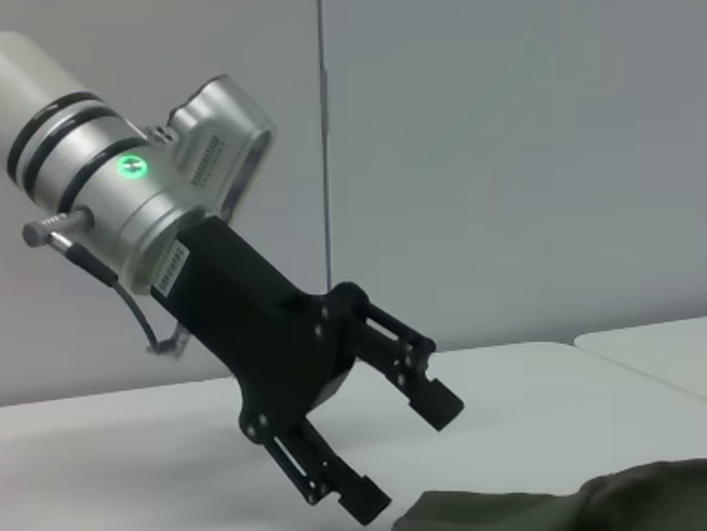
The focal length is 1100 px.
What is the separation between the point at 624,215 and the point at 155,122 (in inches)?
16.32

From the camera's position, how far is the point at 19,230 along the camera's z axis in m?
0.79

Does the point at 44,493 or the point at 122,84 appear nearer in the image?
the point at 44,493

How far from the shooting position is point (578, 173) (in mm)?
936

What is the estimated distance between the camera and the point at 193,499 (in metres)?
0.62

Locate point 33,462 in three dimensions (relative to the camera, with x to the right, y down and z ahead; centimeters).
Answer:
(-19.2, 11.9, 68.2)

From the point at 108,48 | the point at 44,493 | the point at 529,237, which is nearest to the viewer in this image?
the point at 44,493

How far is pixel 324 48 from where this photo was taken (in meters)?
0.84

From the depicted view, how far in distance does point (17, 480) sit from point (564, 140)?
20.27 inches

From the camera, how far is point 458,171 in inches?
35.34

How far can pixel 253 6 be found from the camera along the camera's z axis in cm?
81.5

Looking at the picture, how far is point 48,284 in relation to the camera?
807 mm

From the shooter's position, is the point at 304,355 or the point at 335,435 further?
the point at 335,435

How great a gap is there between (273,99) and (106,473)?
0.31m

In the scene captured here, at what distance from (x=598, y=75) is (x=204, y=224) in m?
0.50

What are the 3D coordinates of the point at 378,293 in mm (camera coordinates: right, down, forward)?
(21, 23, 895)

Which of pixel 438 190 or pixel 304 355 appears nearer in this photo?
pixel 304 355

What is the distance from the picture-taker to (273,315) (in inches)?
20.37

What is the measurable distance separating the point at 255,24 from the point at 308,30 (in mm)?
40

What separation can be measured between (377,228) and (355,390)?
147 mm

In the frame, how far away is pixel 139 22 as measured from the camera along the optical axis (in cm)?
79.1

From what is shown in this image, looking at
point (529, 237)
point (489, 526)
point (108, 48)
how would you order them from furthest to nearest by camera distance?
point (529, 237)
point (108, 48)
point (489, 526)

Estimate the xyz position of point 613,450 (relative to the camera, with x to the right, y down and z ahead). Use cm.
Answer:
(15.7, 11.2, 66.0)
